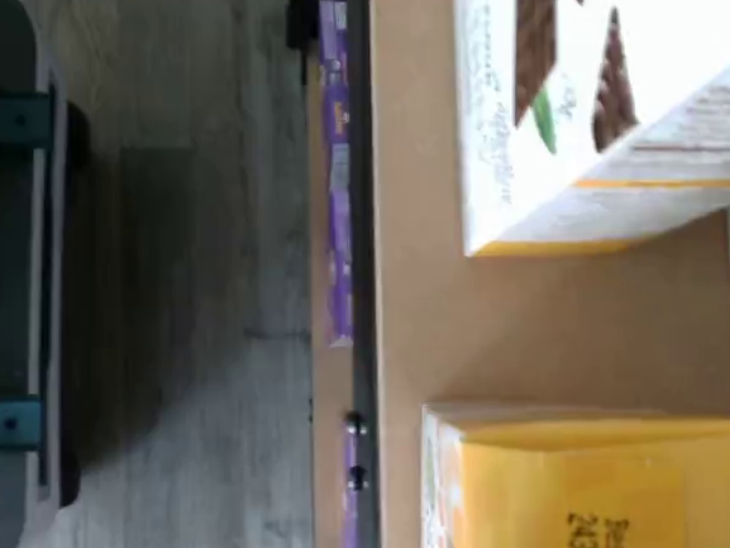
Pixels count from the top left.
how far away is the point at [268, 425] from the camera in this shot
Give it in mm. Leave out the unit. 949
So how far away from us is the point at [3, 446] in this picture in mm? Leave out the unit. 577
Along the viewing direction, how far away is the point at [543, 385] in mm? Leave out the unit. 251
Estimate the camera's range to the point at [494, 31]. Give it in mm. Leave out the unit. 207
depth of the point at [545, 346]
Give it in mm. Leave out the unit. 253
